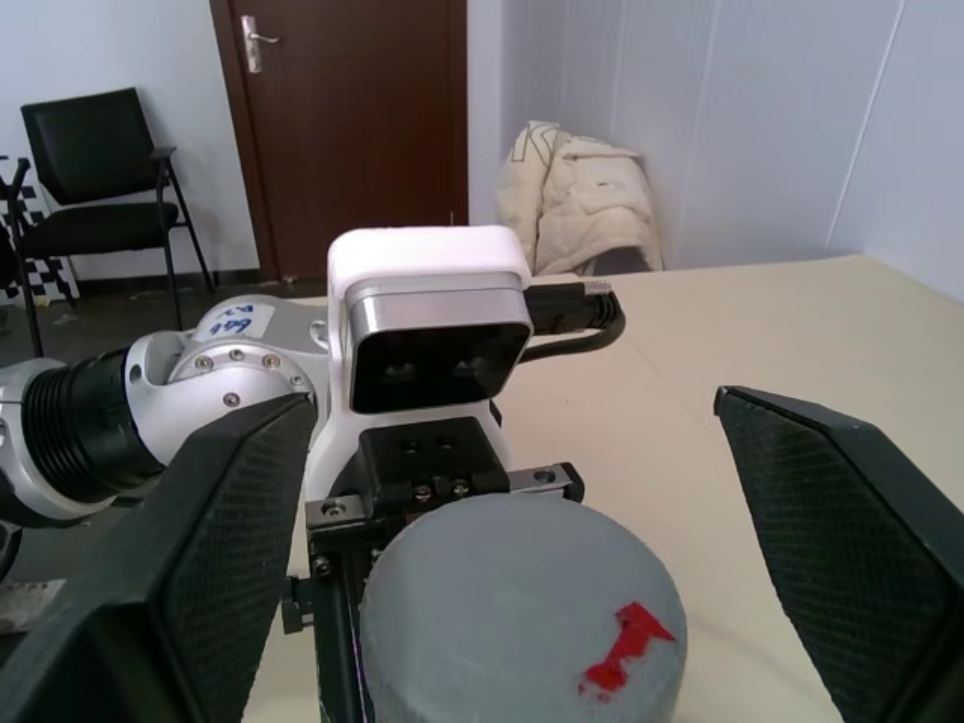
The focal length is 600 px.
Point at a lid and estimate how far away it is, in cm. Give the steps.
Position in the image: (520, 601)
Edges: (360, 608), (683, 608)
Size in the image = 683 - 360 = 323 px
True size: about 4.6 cm
Depth = focal length * true size / size in the image = 600 * 4.6 / 323 = 8.5 cm
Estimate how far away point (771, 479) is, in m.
0.09
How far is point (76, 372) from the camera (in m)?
0.23
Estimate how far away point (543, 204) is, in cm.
135.4
